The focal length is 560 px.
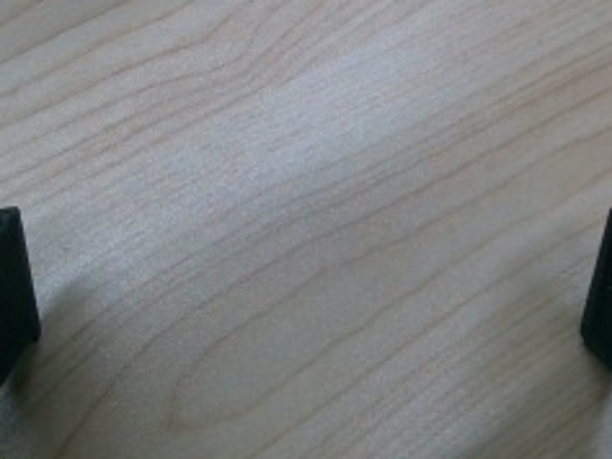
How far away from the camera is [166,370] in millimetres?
95

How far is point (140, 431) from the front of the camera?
0.09 metres

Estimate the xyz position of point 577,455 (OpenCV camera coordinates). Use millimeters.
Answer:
(45, 37, 94)

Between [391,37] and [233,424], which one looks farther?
[391,37]

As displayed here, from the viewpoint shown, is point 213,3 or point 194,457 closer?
point 194,457

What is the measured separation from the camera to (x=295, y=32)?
12.2cm

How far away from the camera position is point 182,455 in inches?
3.55

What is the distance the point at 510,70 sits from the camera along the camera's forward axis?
0.400ft

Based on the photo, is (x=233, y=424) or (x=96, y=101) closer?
(x=233, y=424)

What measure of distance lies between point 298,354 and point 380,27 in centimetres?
7.3

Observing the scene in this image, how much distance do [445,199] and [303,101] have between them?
0.04 m

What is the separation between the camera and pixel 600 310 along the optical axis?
0.282 ft

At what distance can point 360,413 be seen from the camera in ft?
0.31

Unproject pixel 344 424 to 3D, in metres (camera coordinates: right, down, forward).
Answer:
(0.006, 0.033, 0.094)

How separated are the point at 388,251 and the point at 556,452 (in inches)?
1.71

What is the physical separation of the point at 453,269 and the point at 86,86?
0.268 feet

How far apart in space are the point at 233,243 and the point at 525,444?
2.39 inches

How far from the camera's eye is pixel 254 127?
0.370 ft

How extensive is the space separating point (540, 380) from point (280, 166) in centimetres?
6.1

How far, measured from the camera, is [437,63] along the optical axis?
0.398ft

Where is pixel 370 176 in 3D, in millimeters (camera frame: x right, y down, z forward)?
(12, -10, 110)
